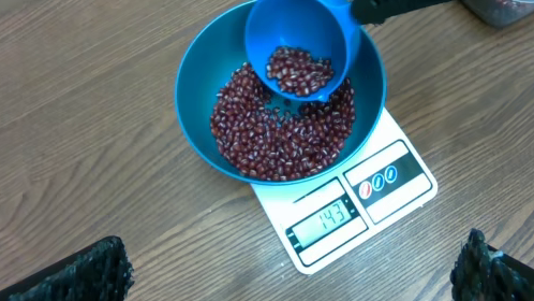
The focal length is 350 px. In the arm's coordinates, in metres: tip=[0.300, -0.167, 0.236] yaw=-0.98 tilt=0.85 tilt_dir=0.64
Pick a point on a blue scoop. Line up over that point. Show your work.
Blue scoop: at (300, 18)
Spot straight below the gripper: (310, 271)
Gap right in the image ≈ -0.004 m
Gap up in the image ≈ 0.179 m
Image right, in the arm's axes = (cos(yaw), sin(yaw)) = (cos(-0.98), sin(-0.98)) = (0.557, -0.830)
Image up, in the arm's axes = (-sin(yaw), cos(yaw)) = (0.830, 0.557)
Move = gap right × image right + gap up × image up = -0.004 × (0.557, -0.830) + 0.179 × (0.830, 0.557) = (0.146, 0.103) m
New position = tip + move = (0.300, -0.167) + (0.146, 0.103) = (0.446, -0.064) m
Length of the move = √(0.146² + 0.103²) = 0.179 m
Already lined up (within 0.02 m)? 0.179 ≥ 0.02, so no
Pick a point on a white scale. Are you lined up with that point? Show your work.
White scale: at (329, 212)
Spot straight below the gripper: (310, 271)
Gap right in the image ≈ 0.018 m
Gap up in the image ≈ 0.050 m
Image right, in the arm's axes = (cos(yaw), sin(yaw)) = (cos(-0.98), sin(-0.98)) = (0.557, -0.830)
Image up, in the arm's axes = (-sin(yaw), cos(yaw)) = (0.830, 0.557)
Move = gap right × image right + gap up × image up = 0.018 × (0.557, -0.830) + 0.050 × (0.830, 0.557) = (0.052, 0.013) m
New position = tip + move = (0.300, -0.167) + (0.052, 0.013) = (0.352, -0.154) m
Length of the move = √(0.052² + 0.013²) = 0.054 m
Lined up (within 0.02 m)? 0.054 ≥ 0.02, so no
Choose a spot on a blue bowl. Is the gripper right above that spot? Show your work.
Blue bowl: at (214, 56)
Spot straight below the gripper: (310, 271)
Gap right in the image ≈ -0.083 m
Gap up in the image ≈ 0.178 m
Image right, in the arm's axes = (cos(yaw), sin(yaw)) = (cos(-0.98), sin(-0.98)) = (0.557, -0.830)
Image up, in the arm's axes = (-sin(yaw), cos(yaw)) = (0.830, 0.557)
Move = gap right × image right + gap up × image up = -0.083 × (0.557, -0.830) + 0.178 × (0.830, 0.557) = (0.102, 0.168) m
New position = tip + move = (0.300, -0.167) + (0.102, 0.168) = (0.402, 0.001) m
Length of the move = √(0.102² + 0.168²) = 0.197 m
Lined up (within 0.02 m)? 0.197 ≥ 0.02, so no
